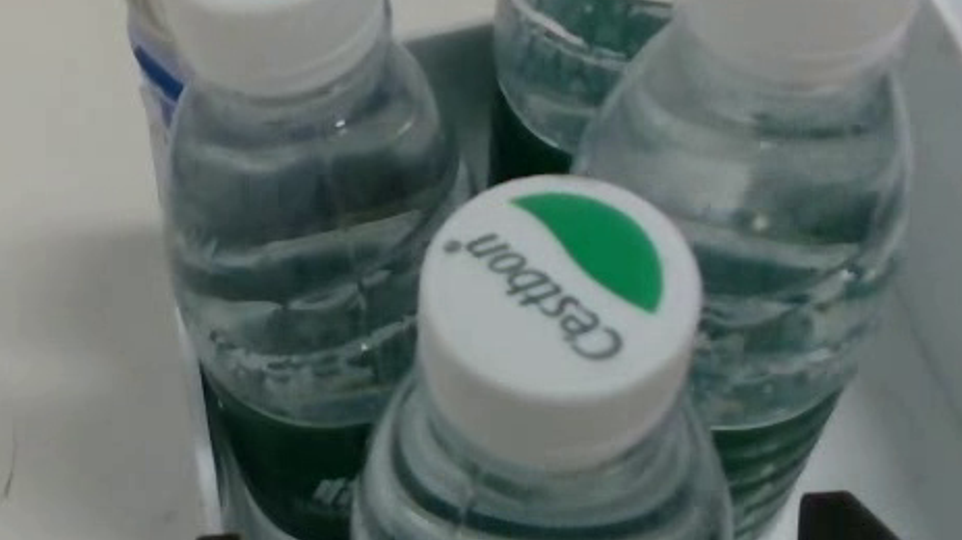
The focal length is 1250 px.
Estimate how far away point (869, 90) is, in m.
0.182
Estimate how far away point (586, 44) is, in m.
0.240
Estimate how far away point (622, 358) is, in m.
0.137
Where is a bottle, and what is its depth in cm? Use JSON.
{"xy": [545, 516], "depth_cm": 16.0}
